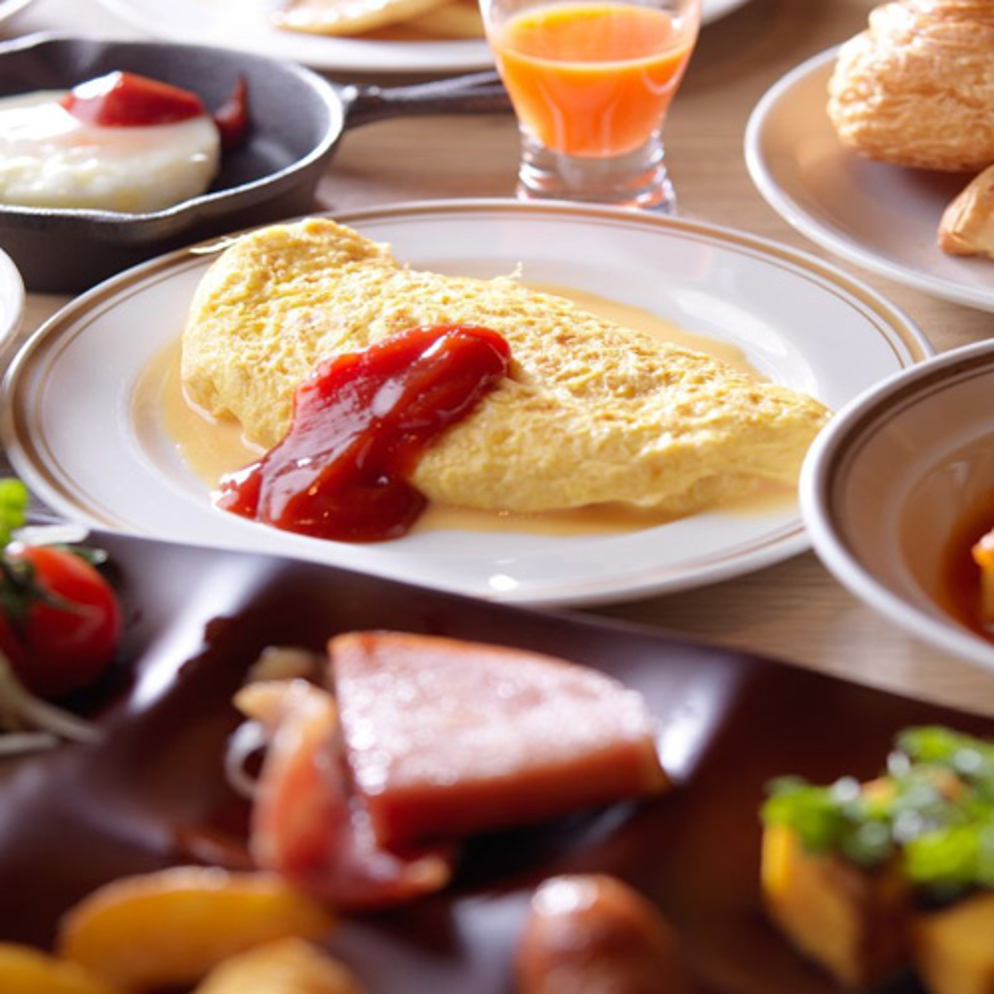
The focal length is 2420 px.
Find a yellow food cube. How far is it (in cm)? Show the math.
Position in the image: (837, 909)
Endpoints: (764, 847), (905, 965)
Size in the image = √((905 − 764)² + (965 − 847)²) = 184 px
Real size ≈ 3.2 cm
Depth = focal length × real size ÷ size in the image = 2420 × 3.2 ÷ 184 = 42.1 cm
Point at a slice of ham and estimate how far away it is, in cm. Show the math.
Position in the image: (484, 736)
Endpoints: (340, 716), (659, 760)
Size in the image = √((659 − 340)² + (760 − 716)²) = 322 px
Real size ≈ 6.0 cm
Depth = focal length × real size ÷ size in the image = 2420 × 6.0 ÷ 322 = 45.1 cm
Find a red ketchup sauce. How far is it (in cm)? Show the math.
Position in the image: (368, 434)
Endpoints: (263, 521), (490, 331)
Size in the image = √((490 − 263)² + (521 − 331)²) = 296 px
Real size ≈ 7.3 cm
Depth = focal length × real size ÷ size in the image = 2420 × 7.3 ÷ 296 = 59.7 cm
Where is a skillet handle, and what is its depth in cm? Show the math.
Position in the image: (426, 98)
Endpoints: (344, 106), (505, 92)
Size in the image = √((505 − 344)² + (106 − 92)²) = 162 px
Real size ≈ 5.2 cm
Depth = focal length × real size ÷ size in the image = 2420 × 5.2 ÷ 162 = 77.7 cm
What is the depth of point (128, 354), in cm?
65.0
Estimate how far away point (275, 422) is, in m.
0.616
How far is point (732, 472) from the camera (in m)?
0.578
